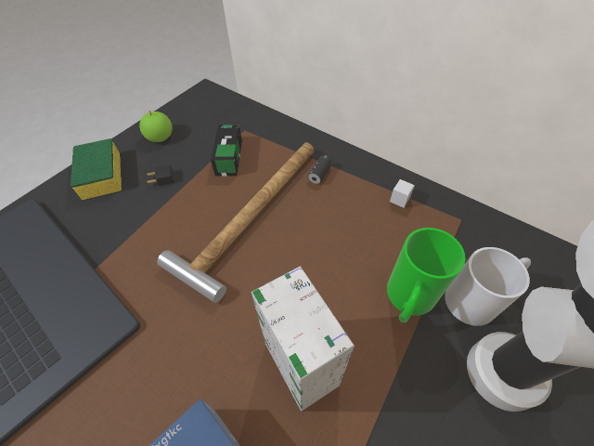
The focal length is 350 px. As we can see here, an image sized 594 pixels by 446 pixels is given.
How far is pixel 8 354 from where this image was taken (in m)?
0.448

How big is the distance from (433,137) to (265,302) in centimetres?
53.7

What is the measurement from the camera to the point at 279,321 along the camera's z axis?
1.040 ft

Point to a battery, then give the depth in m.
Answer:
(319, 169), 0.618 m

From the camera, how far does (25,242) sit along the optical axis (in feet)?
1.812

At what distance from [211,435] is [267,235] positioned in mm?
294

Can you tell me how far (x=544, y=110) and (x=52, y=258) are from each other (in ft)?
2.599

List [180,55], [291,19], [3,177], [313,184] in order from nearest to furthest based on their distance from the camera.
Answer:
[313,184] < [291,19] < [3,177] < [180,55]

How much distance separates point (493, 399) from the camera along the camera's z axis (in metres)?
0.406

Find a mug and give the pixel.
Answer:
(493,277)

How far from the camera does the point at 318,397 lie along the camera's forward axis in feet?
1.341

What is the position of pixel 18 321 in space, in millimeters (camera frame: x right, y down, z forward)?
(-377, 134, 475)

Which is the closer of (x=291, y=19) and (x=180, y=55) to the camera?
(x=291, y=19)

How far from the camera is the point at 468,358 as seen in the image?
0.444 m

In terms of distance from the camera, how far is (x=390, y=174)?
0.646m

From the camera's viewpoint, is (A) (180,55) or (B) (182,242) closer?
(B) (182,242)

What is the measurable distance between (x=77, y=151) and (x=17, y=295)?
0.885 feet

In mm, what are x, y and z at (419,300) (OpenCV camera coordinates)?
(157, 99, 447)

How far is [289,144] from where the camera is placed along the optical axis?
0.699 m

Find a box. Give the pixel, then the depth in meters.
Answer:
(226, 150), 0.628 meters
